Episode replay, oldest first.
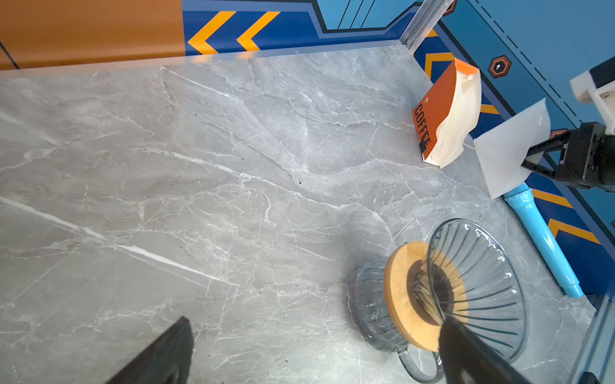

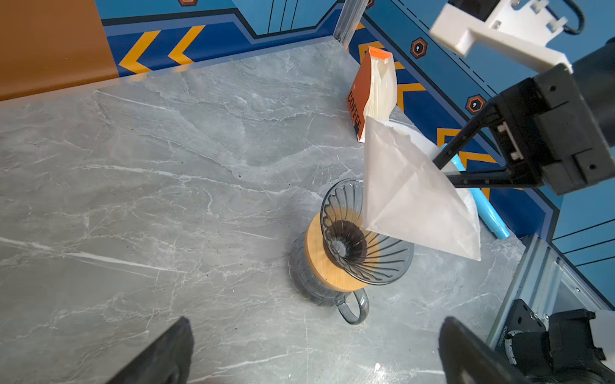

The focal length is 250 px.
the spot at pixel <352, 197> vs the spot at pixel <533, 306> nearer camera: The spot at pixel <352, 197>
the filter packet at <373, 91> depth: 0.50 meters
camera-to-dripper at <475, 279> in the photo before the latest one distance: 0.26 meters
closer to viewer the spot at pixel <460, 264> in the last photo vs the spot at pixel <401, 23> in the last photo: The spot at pixel <460, 264> in the last photo
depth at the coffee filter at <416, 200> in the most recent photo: 0.20 meters
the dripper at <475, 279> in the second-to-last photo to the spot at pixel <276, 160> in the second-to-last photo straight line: 0.29 meters
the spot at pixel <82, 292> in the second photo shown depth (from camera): 0.31 meters
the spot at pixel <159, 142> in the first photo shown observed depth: 0.34 meters
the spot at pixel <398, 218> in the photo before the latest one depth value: 0.42 meters
